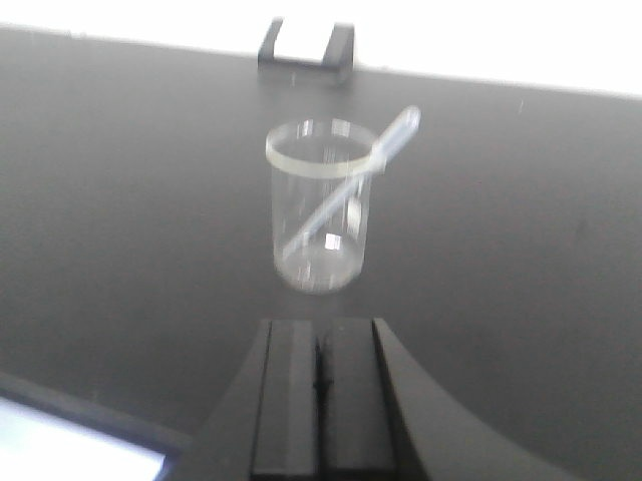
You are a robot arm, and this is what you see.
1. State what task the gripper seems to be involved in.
The gripper seems to be approaching the clear cup with a translucent stick-like item in it, perhaps to handle one of them.
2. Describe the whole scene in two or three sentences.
A clear cup stands on a dark, smooth surface with a translucent, slender item leaning inside it and sticking out over the rim. Dark gripper fingers reach in from the bottom of the view. The background is very bright, and a dark object with a pale middle sits near the far edge of the surface.
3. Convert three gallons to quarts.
12 quarts
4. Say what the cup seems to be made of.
The cup seems to be made of clear plastic or glass.
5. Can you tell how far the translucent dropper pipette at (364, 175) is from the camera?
Approximately 12.8 inches.
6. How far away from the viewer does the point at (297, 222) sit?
Approximately 13.2 inches.
